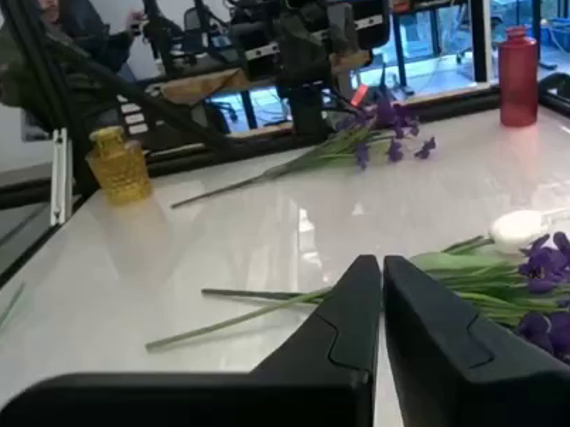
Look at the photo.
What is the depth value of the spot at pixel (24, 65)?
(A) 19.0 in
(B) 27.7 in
(B) 27.7 in
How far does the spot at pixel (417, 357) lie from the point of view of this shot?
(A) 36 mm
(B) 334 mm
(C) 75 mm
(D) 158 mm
(C) 75 mm
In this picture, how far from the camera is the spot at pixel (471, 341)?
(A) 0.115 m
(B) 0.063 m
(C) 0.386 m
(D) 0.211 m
(B) 0.063 m
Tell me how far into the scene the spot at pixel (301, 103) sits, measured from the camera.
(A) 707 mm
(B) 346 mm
(A) 707 mm
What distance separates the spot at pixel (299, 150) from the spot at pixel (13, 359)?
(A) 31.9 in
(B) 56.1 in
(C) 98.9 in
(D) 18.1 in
(D) 18.1 in
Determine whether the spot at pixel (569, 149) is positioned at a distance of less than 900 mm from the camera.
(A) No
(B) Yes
(B) Yes
